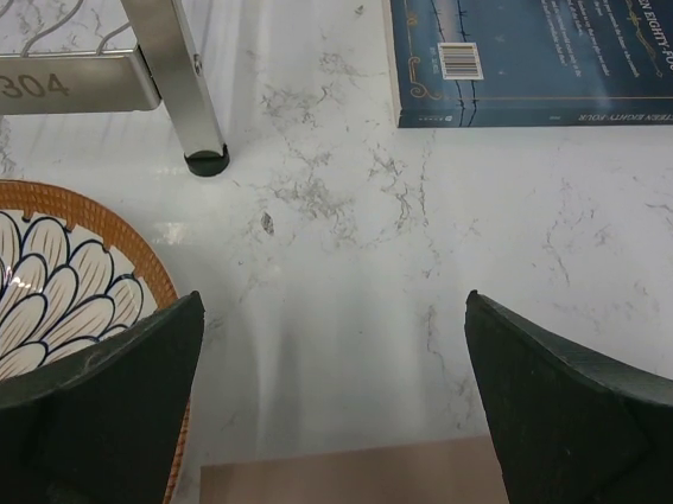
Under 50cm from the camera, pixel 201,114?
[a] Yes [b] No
a

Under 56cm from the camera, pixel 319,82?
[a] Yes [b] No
a

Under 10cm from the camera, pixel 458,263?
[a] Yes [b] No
b

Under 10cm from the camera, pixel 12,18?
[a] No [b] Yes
a

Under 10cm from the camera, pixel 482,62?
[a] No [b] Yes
a

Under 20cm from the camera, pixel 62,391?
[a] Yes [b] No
a

